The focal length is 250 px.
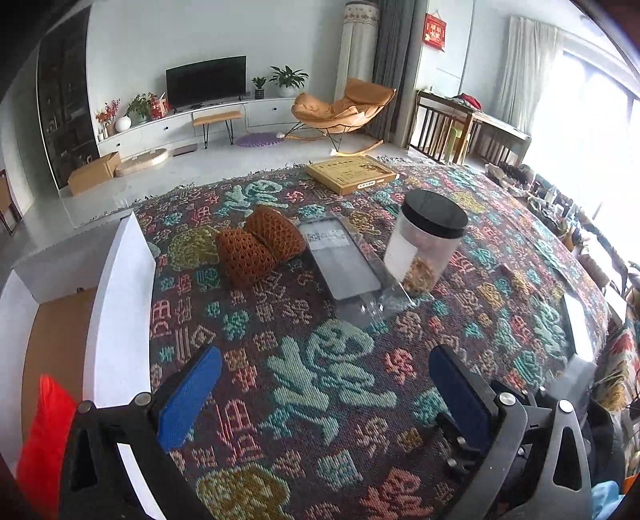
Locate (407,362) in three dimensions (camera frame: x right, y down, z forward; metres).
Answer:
(0.094, 0.098, 0.255)

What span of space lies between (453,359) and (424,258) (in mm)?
210

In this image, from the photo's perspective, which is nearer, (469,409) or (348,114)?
(469,409)

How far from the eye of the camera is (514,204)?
60.3 centimetres

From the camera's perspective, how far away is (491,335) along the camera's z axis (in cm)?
28.2

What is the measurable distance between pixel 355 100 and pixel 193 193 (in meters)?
2.133

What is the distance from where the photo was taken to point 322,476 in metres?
0.168

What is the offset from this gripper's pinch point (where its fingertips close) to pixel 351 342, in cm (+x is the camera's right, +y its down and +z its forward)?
(3.1, 4.1, 13.9)

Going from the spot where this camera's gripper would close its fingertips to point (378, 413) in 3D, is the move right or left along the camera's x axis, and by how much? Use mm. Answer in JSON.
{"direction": "right", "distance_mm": 55}

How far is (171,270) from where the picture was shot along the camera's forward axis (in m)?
0.311

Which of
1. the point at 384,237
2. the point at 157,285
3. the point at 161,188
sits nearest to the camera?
the point at 157,285

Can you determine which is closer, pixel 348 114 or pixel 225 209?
pixel 225 209

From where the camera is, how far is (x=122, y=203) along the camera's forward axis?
1.356m

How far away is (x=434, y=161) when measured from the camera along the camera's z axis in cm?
204.0

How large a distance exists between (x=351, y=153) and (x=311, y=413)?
2.070m

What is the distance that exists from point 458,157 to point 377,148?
2.577 feet

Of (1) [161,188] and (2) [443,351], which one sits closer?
(2) [443,351]

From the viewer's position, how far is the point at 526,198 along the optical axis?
0.799 m

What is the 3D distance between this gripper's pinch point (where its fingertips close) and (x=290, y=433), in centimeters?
13.4

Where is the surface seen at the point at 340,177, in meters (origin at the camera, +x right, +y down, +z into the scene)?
(0.034, -0.207, 0.494)

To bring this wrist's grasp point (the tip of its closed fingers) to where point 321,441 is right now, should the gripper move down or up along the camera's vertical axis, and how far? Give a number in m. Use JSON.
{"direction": "down", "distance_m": 0.120}

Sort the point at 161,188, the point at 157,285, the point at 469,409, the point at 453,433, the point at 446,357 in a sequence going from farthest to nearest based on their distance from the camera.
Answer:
the point at 161,188 > the point at 157,285 > the point at 453,433 > the point at 446,357 > the point at 469,409

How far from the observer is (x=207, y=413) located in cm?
19.6

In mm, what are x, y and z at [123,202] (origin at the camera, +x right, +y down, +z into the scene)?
(-1546, -558, 1364)

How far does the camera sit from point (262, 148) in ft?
6.398

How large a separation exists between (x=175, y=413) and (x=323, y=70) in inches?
124.06

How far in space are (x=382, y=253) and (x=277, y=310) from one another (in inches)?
7.14
